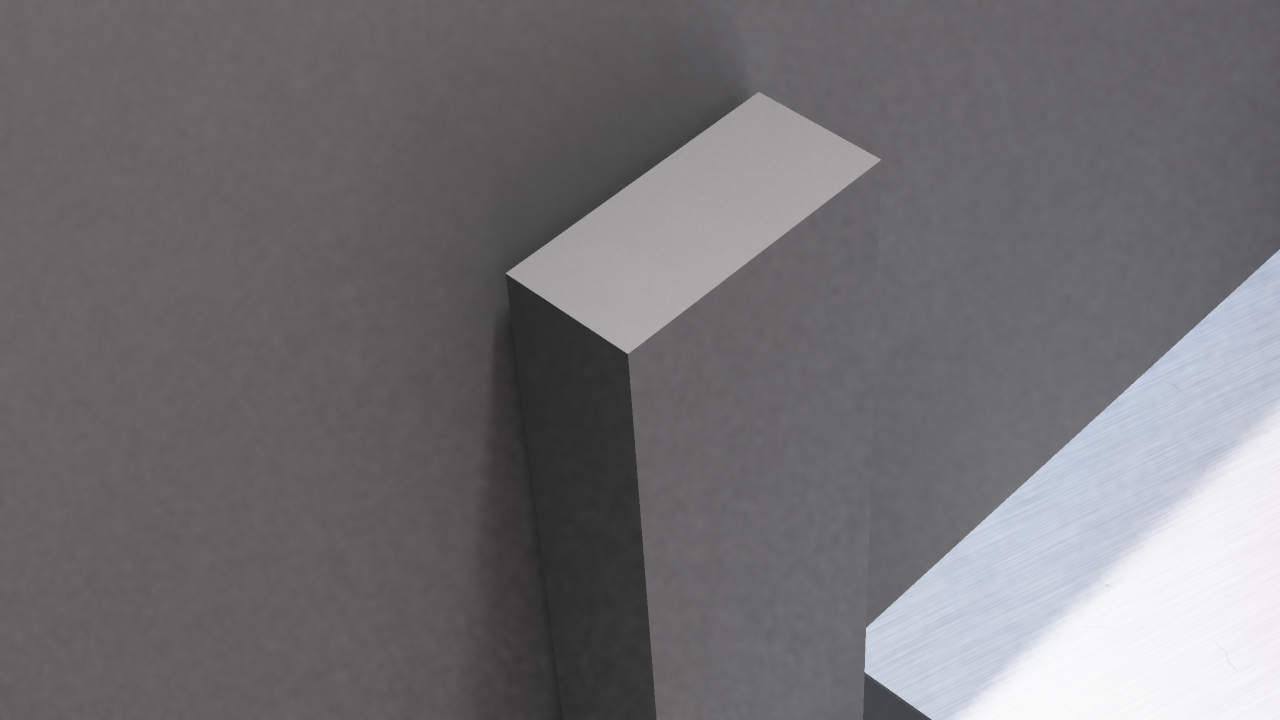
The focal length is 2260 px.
1. Measure how far the spot at pixel column 372, row 197 and the spot at pixel column 76, row 254 are from each other. (Unit: centimetres) Number only.
4.7
2. Give me the difference in range between the spot at pixel column 917, row 691 and the spot at pixel column 76, row 254, the first being farther. (Unit: centimetres) Number only.
34.7
3. checking depth order, the spot at pixel column 921, row 11 or the spot at pixel column 372, row 197 nearer the camera?
spot at pixel column 372, row 197
4. distance from camera to the spot at pixel column 625, row 708 in centimetres? Number only.
38.5
5. From the viewpoint of this shot, is the spot at pixel column 951, row 498 under 40 cm away? Reply YES or NO.
NO
